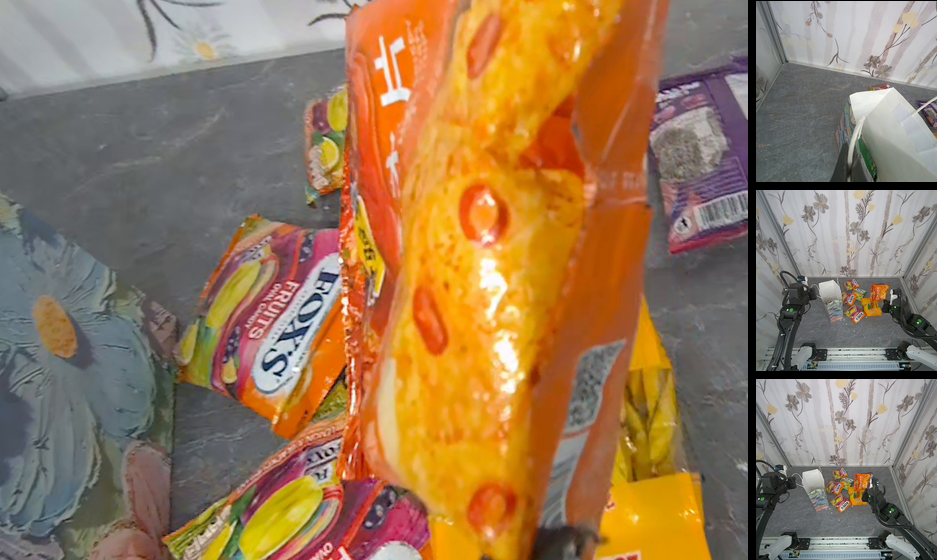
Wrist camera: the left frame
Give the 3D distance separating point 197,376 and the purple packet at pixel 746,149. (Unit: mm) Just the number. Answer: 405
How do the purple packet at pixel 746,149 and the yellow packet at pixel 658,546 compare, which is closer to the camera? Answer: yellow packet
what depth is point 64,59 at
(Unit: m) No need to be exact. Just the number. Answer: 0.80
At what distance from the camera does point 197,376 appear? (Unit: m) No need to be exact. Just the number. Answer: 0.47
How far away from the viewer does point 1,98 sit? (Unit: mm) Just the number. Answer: 874
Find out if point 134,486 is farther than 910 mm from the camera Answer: no
